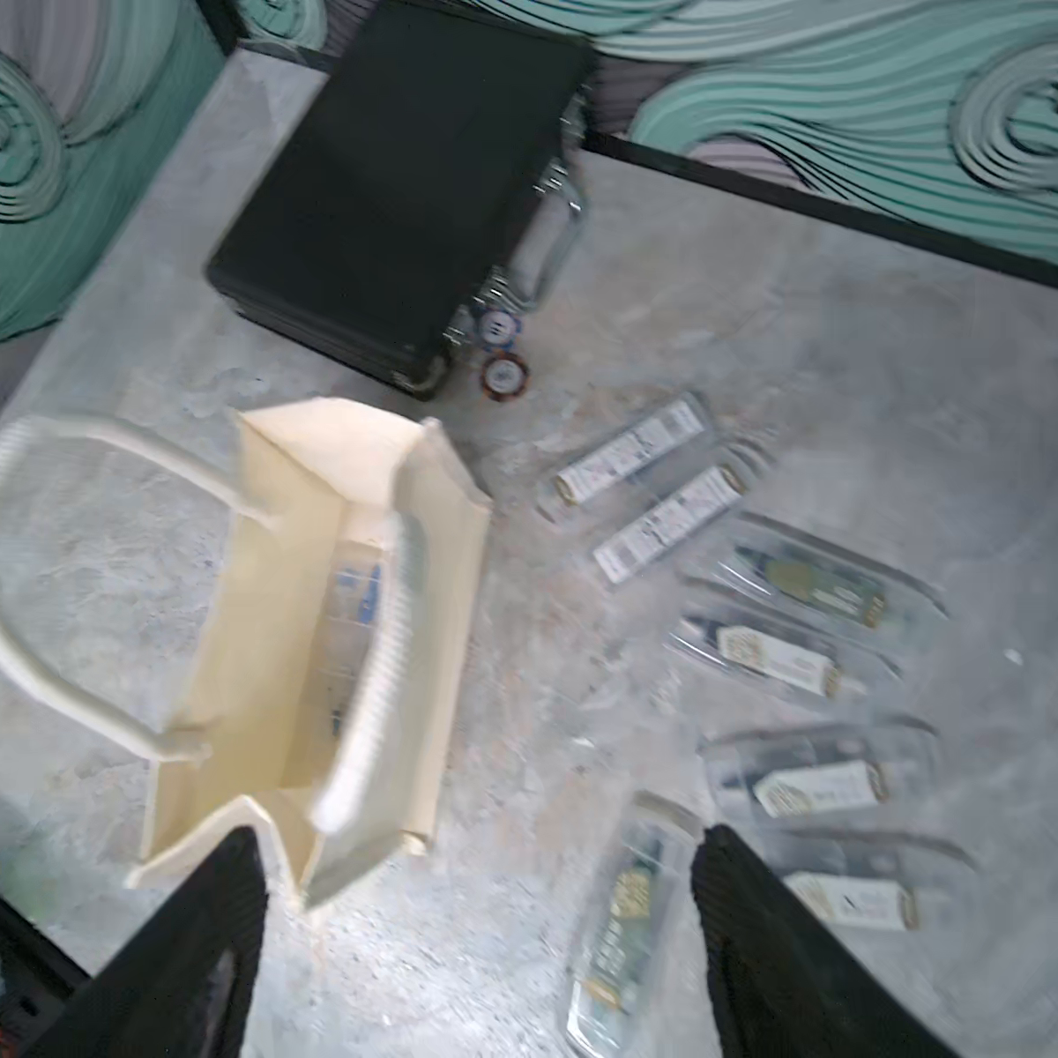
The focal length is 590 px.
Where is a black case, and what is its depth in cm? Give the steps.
Pixel: (397, 196)
Edge pixels: (304, 118), (521, 237)
Span in the image = √((521 − 304)² + (237 − 118)²) = 247 px
Physical span ≈ 21.3 cm
Distance = focal length × physical span ÷ span in the image = 590 × 21.3 ÷ 247 = 50.9 cm
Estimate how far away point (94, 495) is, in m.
0.503
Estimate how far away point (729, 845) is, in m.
0.090
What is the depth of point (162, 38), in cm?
59.9
